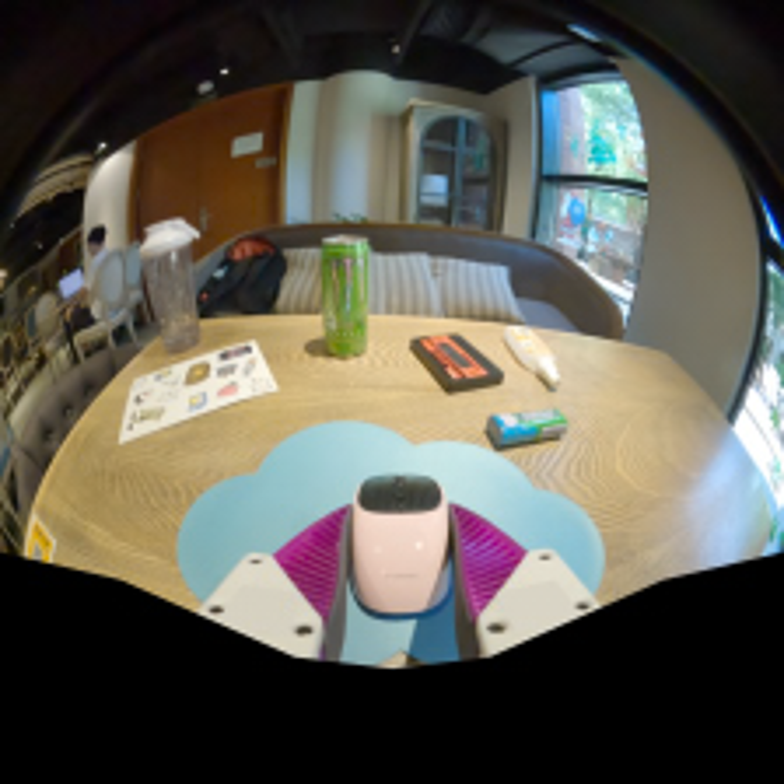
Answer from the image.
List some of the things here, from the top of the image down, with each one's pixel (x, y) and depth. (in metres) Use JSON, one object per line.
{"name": "glass door cabinet", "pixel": [453, 173], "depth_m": 2.031}
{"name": "clear plastic cup", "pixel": [166, 253], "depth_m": 0.311}
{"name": "green drink can", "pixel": [344, 257], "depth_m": 0.326}
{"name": "black backpack", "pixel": [250, 274], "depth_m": 1.117}
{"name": "striped cushion", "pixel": [400, 281], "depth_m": 1.117}
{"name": "striped cushion", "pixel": [302, 281], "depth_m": 1.176}
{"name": "striped cushion", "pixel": [467, 288], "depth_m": 1.133}
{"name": "black red cassette tape", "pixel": [453, 362], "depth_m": 0.374}
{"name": "white sticker sheet", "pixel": [236, 372], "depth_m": 0.359}
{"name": "blue green battery pack", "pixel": [537, 425], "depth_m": 0.270}
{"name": "blue cloud-shaped mat", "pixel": [313, 474], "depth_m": 0.236}

